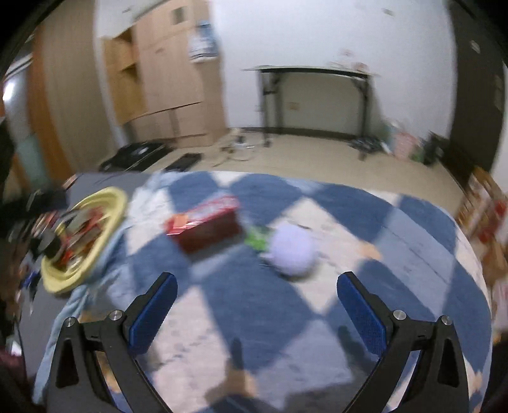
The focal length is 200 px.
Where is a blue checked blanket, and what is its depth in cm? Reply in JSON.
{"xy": [244, 339], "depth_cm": 17.2}
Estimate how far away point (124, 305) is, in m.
0.213
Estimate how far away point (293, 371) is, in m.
0.140
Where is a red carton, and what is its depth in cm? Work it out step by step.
Position in the image: (196, 228)
Opposite edges: (172, 238), (236, 212)
Size in the image = √((236 - 172)² + (238 - 212)²) = 69 px
Real size ≈ 9.0 cm
Distance = focal length × real size / size in the image = 200 × 9.0 / 69 = 26.1 cm
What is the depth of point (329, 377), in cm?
12.7
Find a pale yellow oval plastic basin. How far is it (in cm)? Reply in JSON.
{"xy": [111, 198], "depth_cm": 38.8}
